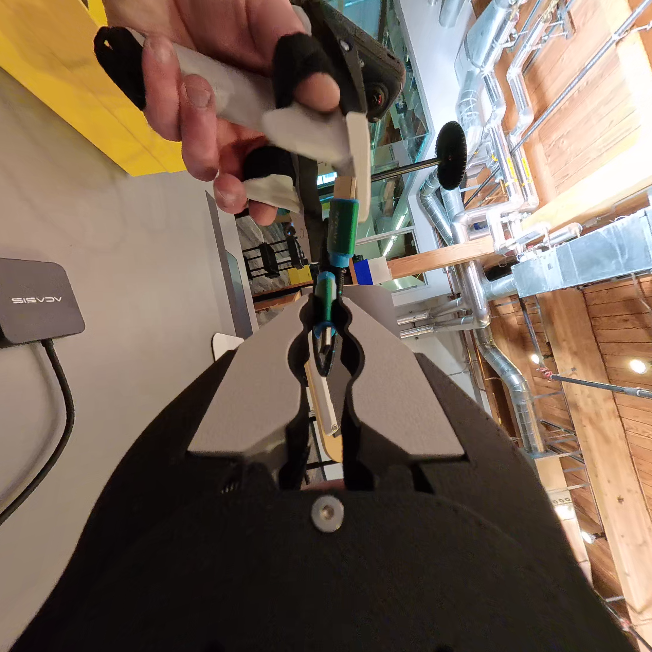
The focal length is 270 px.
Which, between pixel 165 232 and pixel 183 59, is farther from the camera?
pixel 165 232

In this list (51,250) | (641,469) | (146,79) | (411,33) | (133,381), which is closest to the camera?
(146,79)

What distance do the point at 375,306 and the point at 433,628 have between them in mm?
659

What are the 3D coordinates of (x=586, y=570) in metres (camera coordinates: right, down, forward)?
(2.856, 2.674, 2.994)

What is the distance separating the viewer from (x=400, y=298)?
13.810 ft

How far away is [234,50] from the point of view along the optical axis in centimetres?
15.5

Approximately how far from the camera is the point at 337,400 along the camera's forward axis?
1.694ft

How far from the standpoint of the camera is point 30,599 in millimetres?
170

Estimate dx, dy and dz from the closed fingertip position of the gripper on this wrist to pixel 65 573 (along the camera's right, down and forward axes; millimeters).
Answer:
(-44, 56, -107)

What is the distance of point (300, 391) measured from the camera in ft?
0.26

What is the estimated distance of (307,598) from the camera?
4.0 cm

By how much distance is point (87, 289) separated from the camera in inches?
10.38

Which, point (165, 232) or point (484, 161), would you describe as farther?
point (484, 161)

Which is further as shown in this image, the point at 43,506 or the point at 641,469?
the point at 641,469

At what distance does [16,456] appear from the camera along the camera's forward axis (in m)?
0.18

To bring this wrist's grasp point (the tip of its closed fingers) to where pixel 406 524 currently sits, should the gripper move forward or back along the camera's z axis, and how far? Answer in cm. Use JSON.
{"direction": "back", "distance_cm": 10.4}

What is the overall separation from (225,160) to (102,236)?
209mm

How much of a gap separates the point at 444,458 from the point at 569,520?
4335 millimetres

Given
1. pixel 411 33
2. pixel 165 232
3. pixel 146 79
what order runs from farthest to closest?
1. pixel 411 33
2. pixel 165 232
3. pixel 146 79

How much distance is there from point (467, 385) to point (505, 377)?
4.879 ft

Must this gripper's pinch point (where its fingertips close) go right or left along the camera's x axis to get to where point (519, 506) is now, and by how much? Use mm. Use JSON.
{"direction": "right", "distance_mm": 38}

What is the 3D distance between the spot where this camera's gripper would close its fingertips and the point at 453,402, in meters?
0.09

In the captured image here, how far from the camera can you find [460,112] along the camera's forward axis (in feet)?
9.22

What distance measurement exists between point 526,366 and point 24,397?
4876mm

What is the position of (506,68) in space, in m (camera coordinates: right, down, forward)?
(1.831, -2.617, 2.780)

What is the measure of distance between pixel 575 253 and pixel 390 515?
8.367 ft

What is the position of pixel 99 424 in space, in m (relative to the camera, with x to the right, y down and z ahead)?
(-0.201, 0.088, 0.243)
